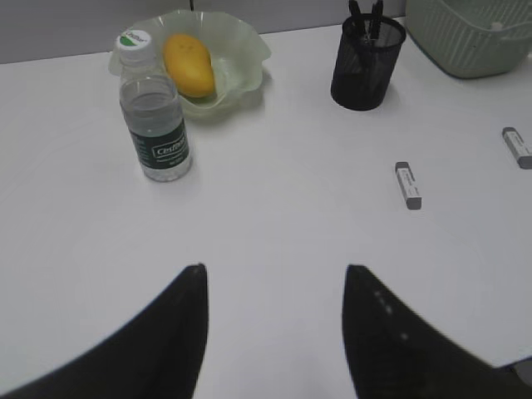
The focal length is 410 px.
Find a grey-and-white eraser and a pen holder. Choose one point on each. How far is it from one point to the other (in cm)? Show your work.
Grey-and-white eraser: at (405, 176), depth ≈ 48.6 cm
Pen holder: at (366, 60), depth ≈ 51.2 cm
Offset in the image plane ≈ 15.1 cm
Depth offset = 51.2 - 48.6 = 2.6 cm
Distance = √(offset in the image plane² + depth offset²) = √(15.1² + 2.6²) = 15.3 cm
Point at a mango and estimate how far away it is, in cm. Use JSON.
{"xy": [187, 58], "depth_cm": 54.9}
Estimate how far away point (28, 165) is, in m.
0.489
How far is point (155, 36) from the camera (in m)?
0.600
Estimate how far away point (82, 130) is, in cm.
52.9
